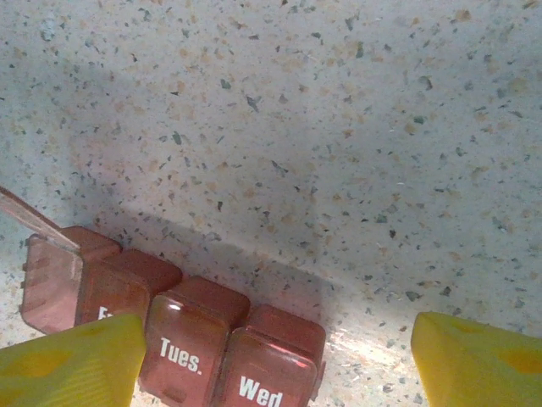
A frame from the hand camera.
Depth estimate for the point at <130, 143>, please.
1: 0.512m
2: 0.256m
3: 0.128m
3
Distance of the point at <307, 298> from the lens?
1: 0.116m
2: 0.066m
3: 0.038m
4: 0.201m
1
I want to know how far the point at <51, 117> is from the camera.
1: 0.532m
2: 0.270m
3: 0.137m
3
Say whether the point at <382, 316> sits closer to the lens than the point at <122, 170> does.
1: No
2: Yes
2
